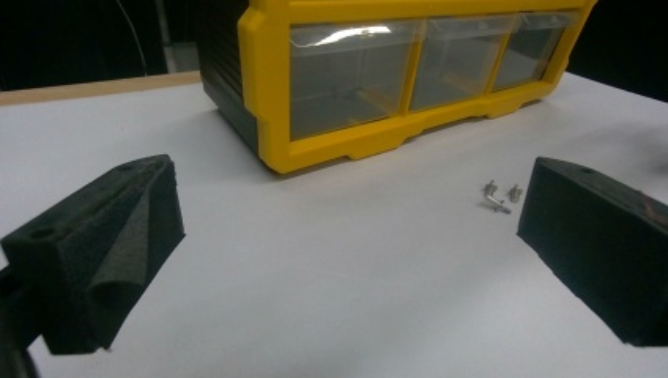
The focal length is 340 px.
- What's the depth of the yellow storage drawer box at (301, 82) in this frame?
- Approximately 9.2 in.
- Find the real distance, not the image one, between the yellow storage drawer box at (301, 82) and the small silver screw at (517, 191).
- Approximately 7.4 in.
